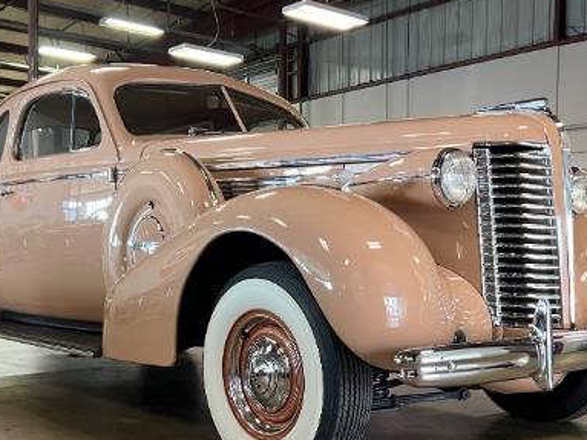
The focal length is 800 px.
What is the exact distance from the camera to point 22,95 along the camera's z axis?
192 inches

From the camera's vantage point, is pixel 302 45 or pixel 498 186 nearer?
pixel 498 186

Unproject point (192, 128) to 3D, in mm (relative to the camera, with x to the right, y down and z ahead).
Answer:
(-527, -476, 4211)

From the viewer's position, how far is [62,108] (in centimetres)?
453

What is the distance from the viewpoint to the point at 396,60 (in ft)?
54.6

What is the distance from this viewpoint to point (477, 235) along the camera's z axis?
2.88m

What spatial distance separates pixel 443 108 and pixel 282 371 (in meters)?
13.2

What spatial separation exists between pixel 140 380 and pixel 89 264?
110cm

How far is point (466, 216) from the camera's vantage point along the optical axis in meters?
2.90

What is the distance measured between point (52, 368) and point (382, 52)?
12849 millimetres

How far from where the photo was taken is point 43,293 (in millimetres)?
4435

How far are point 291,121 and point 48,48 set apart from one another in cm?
1111

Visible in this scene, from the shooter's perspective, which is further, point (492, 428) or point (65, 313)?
point (65, 313)

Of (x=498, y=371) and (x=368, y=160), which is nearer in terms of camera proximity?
(x=498, y=371)

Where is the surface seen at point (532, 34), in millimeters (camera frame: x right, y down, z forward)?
(4153, -3209, 14115)

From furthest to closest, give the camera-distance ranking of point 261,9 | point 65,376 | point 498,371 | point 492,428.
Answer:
point 261,9 → point 65,376 → point 492,428 → point 498,371

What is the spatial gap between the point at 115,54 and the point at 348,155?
688 inches

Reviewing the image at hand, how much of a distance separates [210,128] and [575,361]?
242 cm

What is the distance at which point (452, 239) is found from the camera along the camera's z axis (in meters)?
2.93

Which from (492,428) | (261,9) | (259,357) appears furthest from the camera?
(261,9)

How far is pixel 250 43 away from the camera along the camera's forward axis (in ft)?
64.8

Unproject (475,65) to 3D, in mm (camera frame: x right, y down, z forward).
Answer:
(3330, -2815, 14805)

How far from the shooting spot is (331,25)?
12496 millimetres
